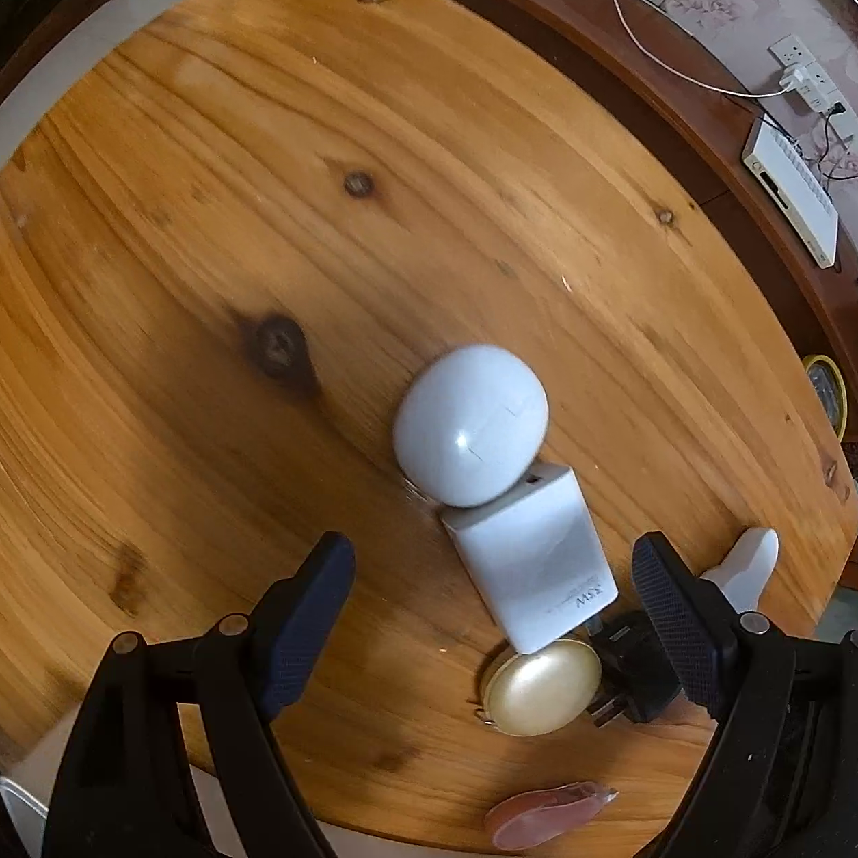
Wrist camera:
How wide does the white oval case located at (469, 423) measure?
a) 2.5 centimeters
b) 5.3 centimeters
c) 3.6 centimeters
b) 5.3 centimeters
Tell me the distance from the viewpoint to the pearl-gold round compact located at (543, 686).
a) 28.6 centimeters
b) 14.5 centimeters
b) 14.5 centimeters
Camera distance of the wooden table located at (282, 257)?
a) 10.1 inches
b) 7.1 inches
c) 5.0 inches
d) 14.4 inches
c) 5.0 inches
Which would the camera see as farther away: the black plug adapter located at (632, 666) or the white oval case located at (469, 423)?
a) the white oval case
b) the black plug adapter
b) the black plug adapter
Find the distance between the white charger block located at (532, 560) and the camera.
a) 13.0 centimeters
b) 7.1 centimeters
a) 13.0 centimeters
